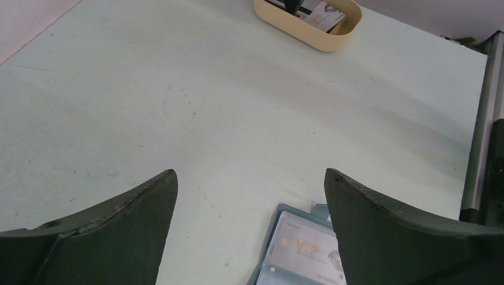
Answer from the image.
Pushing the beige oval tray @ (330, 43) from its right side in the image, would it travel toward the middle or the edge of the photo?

The middle.

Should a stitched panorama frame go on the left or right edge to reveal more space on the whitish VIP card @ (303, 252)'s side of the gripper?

Right.

